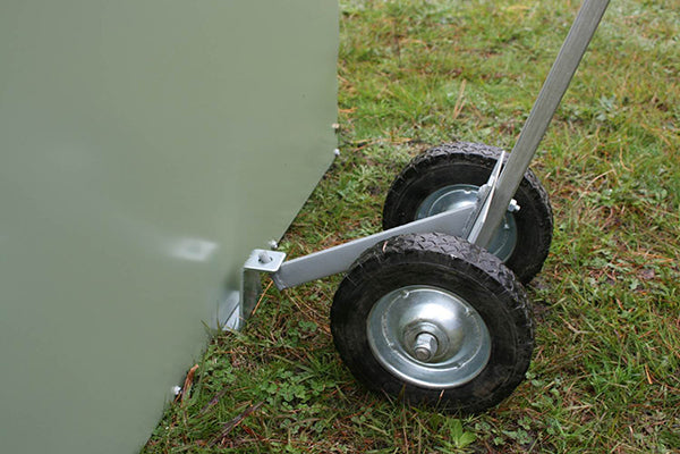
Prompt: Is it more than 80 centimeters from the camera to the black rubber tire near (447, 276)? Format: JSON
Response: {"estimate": true}

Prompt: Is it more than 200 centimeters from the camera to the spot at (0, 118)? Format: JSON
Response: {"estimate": false}

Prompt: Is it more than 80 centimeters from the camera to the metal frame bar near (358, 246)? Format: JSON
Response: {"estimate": true}

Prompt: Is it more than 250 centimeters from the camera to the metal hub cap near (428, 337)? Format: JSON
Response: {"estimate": false}

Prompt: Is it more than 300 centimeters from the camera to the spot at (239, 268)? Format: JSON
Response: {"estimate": false}

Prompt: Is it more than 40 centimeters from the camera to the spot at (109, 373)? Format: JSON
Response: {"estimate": true}

